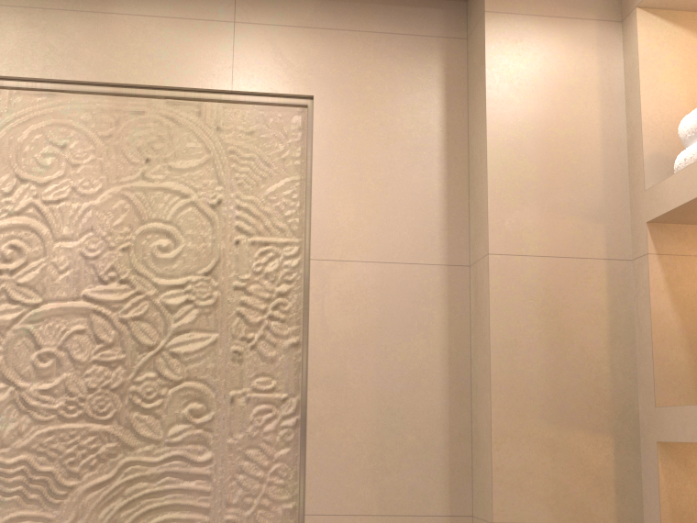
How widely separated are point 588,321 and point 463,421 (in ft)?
1.30

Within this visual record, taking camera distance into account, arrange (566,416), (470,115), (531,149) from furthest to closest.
(470,115) > (531,149) > (566,416)

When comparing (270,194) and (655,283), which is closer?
(655,283)

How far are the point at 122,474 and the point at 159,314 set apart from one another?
41 cm

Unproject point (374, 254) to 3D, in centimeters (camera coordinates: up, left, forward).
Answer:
(2, -7, 213)

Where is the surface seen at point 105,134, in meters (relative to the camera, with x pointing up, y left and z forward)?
(0.33, 0.63, 2.11)

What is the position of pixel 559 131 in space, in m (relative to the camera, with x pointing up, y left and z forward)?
(0.33, -0.54, 2.11)

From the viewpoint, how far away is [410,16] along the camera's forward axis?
7.48 ft

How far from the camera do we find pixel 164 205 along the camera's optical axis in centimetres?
210

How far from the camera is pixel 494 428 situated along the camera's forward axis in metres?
1.93

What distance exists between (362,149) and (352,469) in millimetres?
834

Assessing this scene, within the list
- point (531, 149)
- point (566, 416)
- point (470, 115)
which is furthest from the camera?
point (470, 115)

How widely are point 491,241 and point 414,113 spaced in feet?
1.44

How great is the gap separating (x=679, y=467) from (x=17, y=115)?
184 cm

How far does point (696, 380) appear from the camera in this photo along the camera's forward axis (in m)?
1.94

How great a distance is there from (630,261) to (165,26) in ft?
4.42

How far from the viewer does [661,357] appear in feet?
6.37

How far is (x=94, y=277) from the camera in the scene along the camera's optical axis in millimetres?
2035

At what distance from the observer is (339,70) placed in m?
2.22

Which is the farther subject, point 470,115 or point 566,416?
point 470,115

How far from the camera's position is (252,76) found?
2.18 meters

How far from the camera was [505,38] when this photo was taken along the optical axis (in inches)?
84.3
